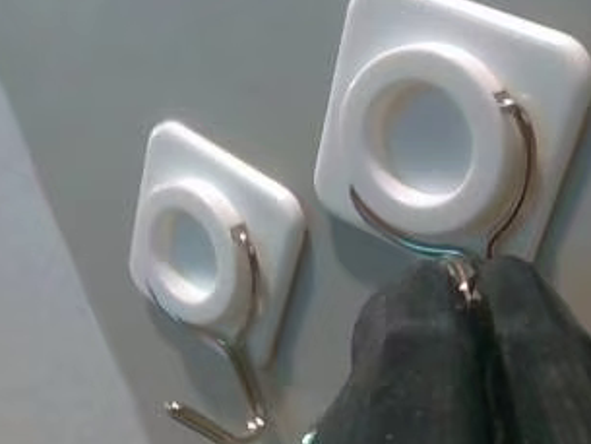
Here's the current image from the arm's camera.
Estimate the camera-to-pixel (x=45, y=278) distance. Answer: 210 millimeters.
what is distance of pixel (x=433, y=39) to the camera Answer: 119 millimeters.
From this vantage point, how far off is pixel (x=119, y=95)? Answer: 177 millimeters.
